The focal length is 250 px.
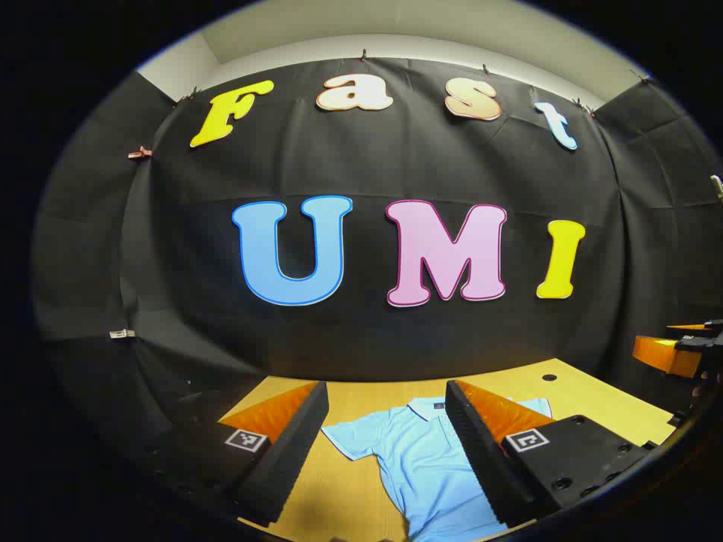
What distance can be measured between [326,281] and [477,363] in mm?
557

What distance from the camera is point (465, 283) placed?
0.613 metres

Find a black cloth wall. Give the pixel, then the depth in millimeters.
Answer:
(388, 173), 594 millimeters

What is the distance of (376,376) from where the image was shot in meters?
0.694

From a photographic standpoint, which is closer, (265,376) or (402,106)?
(402,106)

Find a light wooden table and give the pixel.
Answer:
[584, 395]

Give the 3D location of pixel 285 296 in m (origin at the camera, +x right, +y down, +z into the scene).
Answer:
(-0.207, 0.079, 0.631)

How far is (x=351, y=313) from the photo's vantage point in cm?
64.7

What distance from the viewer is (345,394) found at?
2.038 ft

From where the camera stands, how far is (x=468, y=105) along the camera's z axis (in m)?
0.542

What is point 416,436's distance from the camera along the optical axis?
39.7 centimetres

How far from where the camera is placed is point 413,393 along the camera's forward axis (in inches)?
24.05

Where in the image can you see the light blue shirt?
[426,459]

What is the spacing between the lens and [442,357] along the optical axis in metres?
0.666

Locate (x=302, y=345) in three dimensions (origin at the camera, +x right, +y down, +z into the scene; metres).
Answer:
(-0.180, 0.250, 0.672)

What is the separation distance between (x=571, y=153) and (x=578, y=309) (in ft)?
2.228

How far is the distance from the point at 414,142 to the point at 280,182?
0.394 metres

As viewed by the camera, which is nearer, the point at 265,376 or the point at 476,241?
the point at 476,241

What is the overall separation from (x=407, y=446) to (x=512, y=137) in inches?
39.83
